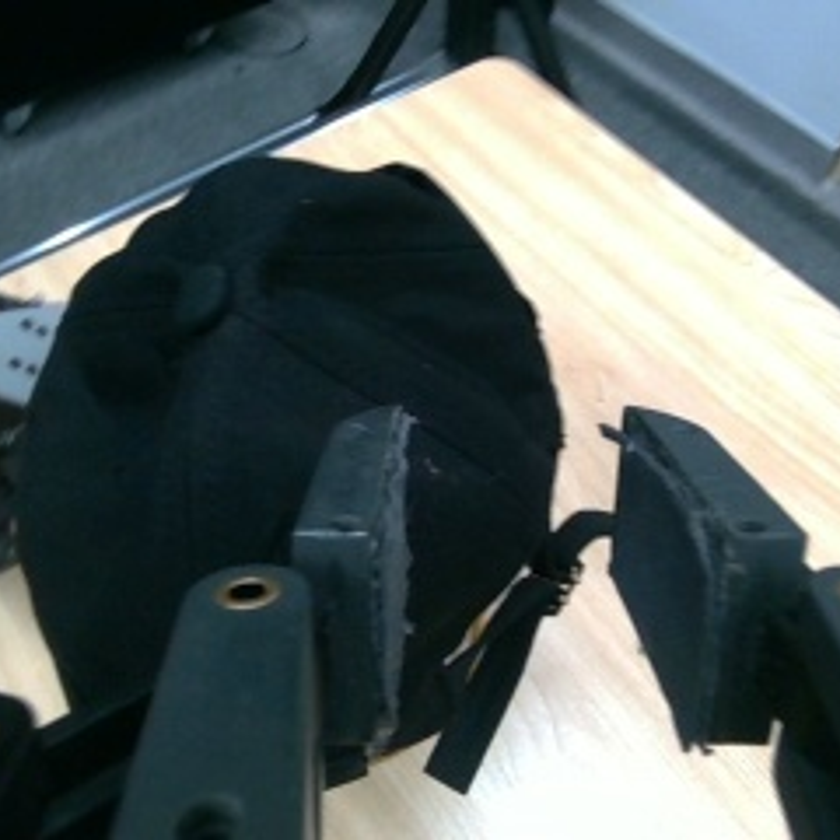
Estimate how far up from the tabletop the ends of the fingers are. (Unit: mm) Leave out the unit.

298

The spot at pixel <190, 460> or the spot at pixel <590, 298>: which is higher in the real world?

spot at pixel <190, 460>

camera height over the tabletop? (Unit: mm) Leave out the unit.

396

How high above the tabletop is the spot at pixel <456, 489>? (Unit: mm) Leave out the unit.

231

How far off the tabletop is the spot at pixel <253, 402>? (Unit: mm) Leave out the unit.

257

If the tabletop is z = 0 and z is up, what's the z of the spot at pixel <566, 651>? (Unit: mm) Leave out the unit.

0

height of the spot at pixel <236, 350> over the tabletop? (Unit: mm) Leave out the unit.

263

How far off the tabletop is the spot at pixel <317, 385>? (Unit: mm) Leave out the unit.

253

